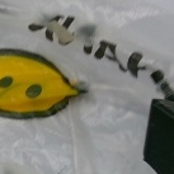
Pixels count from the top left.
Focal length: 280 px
> depth from camera for the yellow smiley seen at column 8, row 89
Tell me briefly.
The camera is 19.6cm from the yellow smiley seen at column 8, row 89.
> Would you say the spot at column 80, row 32 sits under 42cm away from the camera?
yes
> Estimate the distance that separates the yellow smiley seen at column 8, row 89 and the spot at column 70, row 98. Tell me briefly.
Just about 4.6cm.
> How far from the camera would you say the spot at column 69, row 130 is? Tell me briefly.
Close to 18.1cm.
